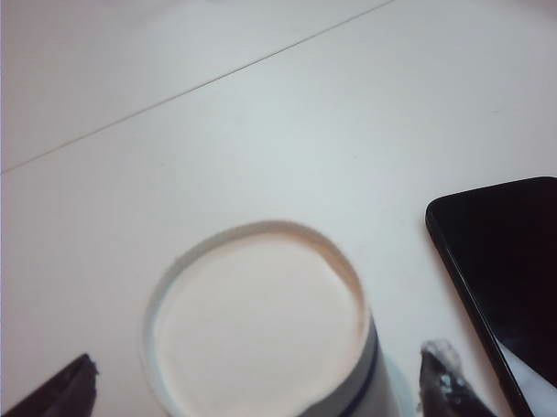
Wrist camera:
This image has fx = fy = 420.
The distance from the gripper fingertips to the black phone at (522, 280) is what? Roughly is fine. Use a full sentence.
From the end effector fingertips to the black phone at (522, 280) it is 15 centimetres.
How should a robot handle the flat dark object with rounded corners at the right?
Gently, by its edges
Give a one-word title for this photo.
Tabletop
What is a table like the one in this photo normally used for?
It is used as a flat surface for putting things on.
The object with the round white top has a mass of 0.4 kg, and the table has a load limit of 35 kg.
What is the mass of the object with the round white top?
0.4 kg
